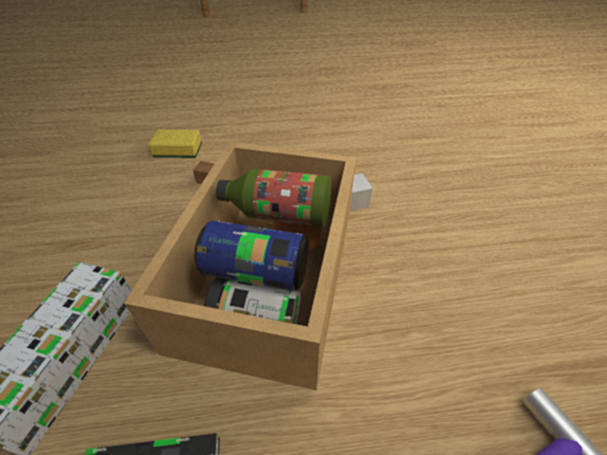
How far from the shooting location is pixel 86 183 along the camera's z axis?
68.1 centimetres

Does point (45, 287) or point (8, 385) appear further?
point (45, 287)

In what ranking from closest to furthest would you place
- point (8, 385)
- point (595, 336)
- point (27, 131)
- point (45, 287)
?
point (8, 385) → point (595, 336) → point (45, 287) → point (27, 131)

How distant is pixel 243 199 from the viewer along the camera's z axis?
458 mm

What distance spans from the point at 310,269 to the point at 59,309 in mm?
318

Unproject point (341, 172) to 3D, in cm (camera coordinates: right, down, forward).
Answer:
(5.8, -8.4, 54.1)

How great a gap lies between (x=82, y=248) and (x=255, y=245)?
34.7 cm

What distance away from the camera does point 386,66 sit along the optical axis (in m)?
1.052

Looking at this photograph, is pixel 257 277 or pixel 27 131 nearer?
pixel 257 277

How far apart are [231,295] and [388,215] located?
1.057 ft

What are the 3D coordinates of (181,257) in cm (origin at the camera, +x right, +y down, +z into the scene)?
(-14.9, 3.6, 43.6)

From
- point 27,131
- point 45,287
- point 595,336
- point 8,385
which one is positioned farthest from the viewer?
point 27,131

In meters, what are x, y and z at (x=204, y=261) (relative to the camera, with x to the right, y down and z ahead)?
(-0.111, 0.038, 0.401)

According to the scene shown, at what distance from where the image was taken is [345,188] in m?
0.483

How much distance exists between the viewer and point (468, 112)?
0.864 m

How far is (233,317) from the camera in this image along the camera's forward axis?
348 mm

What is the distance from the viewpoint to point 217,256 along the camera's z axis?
39.6cm

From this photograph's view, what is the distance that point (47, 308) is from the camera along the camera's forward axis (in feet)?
1.362

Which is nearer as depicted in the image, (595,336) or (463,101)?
(595,336)

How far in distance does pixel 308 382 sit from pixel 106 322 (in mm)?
261

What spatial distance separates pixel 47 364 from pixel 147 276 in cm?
13.3

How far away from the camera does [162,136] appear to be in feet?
2.417

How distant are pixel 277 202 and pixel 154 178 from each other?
0.357 meters
